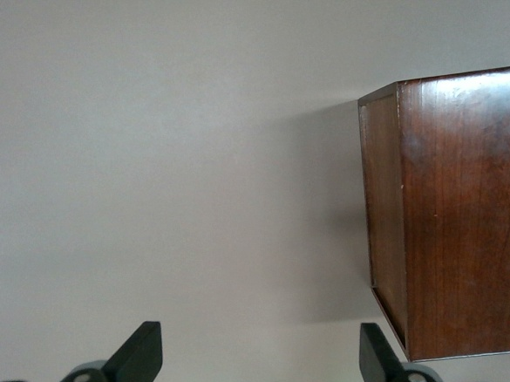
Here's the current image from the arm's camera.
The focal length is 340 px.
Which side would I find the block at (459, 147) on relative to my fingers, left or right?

right

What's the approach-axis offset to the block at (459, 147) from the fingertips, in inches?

8.6

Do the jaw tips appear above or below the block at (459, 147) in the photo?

below

